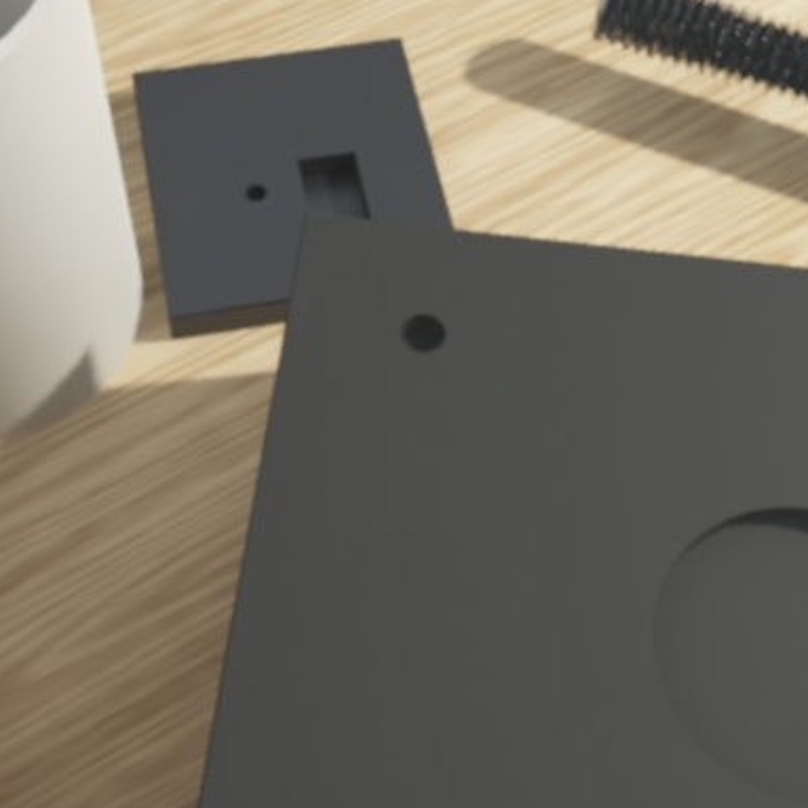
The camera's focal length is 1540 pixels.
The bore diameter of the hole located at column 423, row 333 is 0.008 m.
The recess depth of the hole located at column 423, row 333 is 0.005 m.
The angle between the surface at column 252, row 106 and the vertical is 90 degrees.
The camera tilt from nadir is 30 degrees.
